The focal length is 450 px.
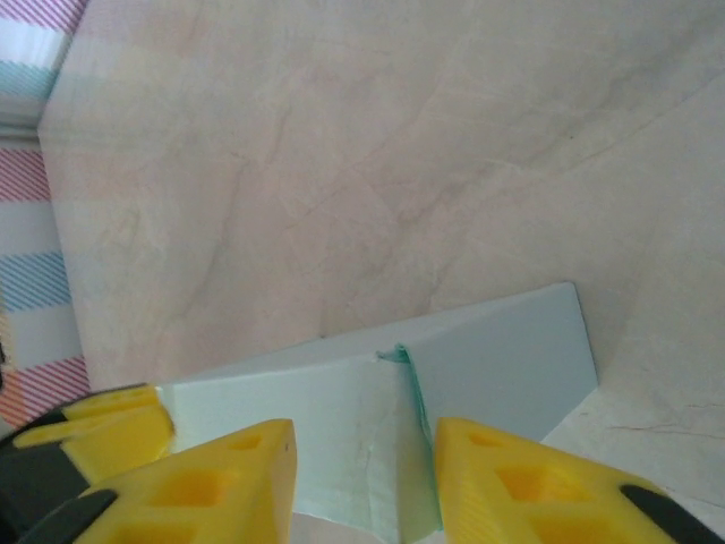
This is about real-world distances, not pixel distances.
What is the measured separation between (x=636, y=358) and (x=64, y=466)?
0.218 metres

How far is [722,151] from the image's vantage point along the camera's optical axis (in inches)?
5.20

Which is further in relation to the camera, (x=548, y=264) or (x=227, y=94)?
(x=227, y=94)

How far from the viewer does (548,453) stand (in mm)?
73

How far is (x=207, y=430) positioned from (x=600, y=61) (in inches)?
7.70

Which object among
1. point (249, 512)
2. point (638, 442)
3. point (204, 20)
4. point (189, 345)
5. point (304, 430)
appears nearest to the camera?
point (249, 512)

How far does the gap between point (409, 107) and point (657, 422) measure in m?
0.161

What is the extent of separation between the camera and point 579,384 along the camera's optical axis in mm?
157

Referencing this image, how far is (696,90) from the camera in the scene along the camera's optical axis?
13.4 cm

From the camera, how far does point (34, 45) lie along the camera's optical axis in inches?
21.86

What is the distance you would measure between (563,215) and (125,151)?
438 millimetres

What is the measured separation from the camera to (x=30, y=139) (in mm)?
717

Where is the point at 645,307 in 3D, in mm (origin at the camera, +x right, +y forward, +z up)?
(98, 151, -12)

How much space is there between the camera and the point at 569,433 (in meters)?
0.174

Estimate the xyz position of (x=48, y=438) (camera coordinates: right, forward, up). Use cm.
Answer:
(-12.8, 18.2, -6.8)

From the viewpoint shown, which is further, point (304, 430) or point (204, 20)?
point (204, 20)

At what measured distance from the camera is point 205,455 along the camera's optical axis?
0.075m

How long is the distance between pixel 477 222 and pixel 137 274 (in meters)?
0.400

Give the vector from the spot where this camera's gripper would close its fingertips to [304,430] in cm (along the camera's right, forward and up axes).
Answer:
(-1.6, 3.3, -0.9)

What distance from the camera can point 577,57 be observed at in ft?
0.511

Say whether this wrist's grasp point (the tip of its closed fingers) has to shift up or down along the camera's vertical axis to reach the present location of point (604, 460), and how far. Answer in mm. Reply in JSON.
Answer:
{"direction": "down", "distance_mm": 36}

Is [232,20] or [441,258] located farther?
[232,20]

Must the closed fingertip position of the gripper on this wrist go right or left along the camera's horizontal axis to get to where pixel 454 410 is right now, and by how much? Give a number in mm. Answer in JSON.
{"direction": "right", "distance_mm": 22}

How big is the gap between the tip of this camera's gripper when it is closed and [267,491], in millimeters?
25

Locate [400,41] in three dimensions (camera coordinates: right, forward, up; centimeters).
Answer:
(2.0, 20.6, 10.8)

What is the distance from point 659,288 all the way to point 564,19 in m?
0.099

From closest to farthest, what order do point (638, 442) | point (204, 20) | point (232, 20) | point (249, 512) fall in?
1. point (249, 512)
2. point (638, 442)
3. point (232, 20)
4. point (204, 20)
